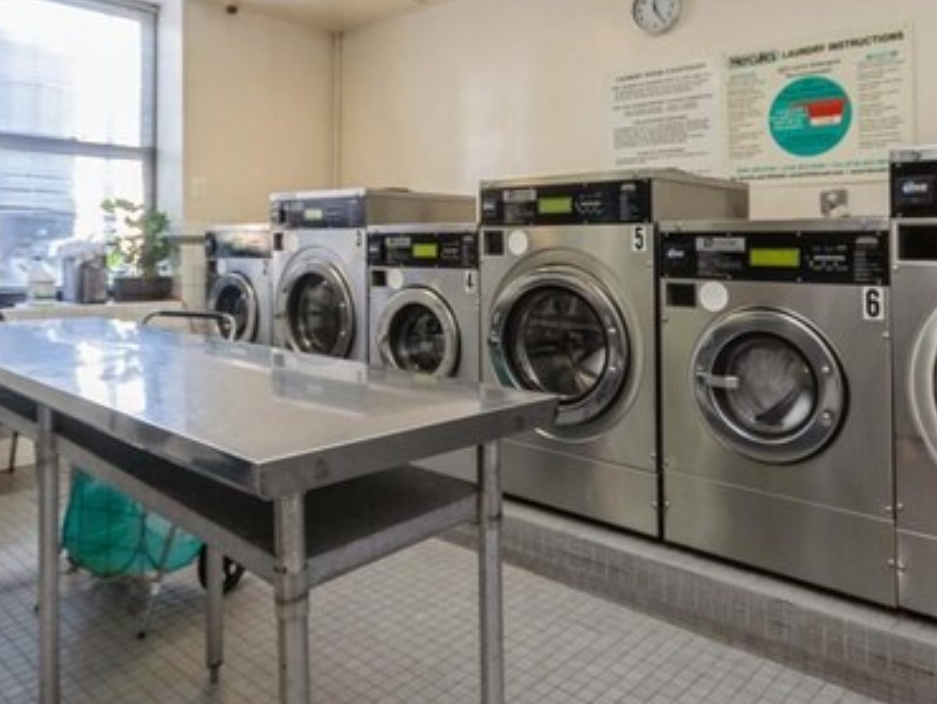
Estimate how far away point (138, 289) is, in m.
4.47
